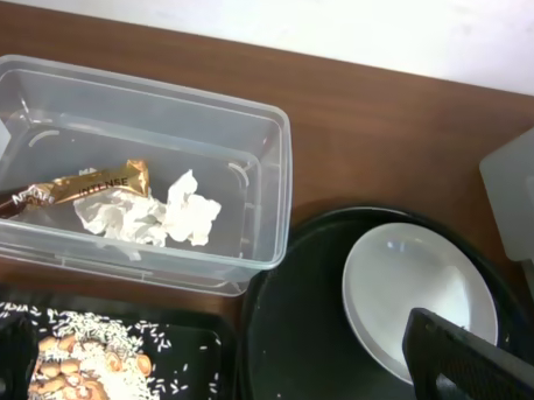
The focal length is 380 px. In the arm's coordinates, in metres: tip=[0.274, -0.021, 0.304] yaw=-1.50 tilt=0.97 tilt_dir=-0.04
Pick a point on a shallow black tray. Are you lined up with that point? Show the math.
Shallow black tray: at (195, 329)
Where the gripper would land if lowered straight down: (168, 386)
Error right in the picture ~ 0.024 m
Error up in the picture ~ 0.053 m
Picture right, in the arm's axes = (cos(yaw), sin(yaw)) = (cos(-1.50), sin(-1.50)) = (0.071, -0.997)
Picture up, in the arm's axes = (-sin(yaw), cos(yaw)) = (0.997, 0.071)
Move = error right * picture right + error up * picture up = 0.024 * (0.071, -0.997) + 0.053 * (0.997, 0.071) = (0.055, -0.020) m
Target = tip + move = (0.274, -0.021) + (0.055, -0.020) = (0.329, -0.041) m
Length of the move = sqrt(0.055**2 + (-0.020)**2) = 0.059 m
Lined up (within 0.02 m)? 0.059 >= 0.02, so no
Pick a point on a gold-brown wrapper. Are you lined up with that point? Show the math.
Gold-brown wrapper: at (40, 195)
Where the gripper would land if lowered straight down: (168, 386)
Error right in the picture ~ -0.148 m
Error up in the picture ~ 0.175 m
Picture right, in the arm's axes = (cos(yaw), sin(yaw)) = (cos(-1.50), sin(-1.50)) = (0.071, -0.997)
Picture up, in the arm's axes = (-sin(yaw), cos(yaw)) = (0.997, 0.071)
Move = error right * picture right + error up * picture up = -0.148 * (0.071, -0.997) + 0.175 * (0.997, 0.071) = (0.164, 0.160) m
Target = tip + move = (0.274, -0.021) + (0.164, 0.160) = (0.438, 0.139) m
Length of the move = sqrt(0.164**2 + 0.160**2) = 0.229 m
Lined up (within 0.02 m)? 0.229 >= 0.02, so no
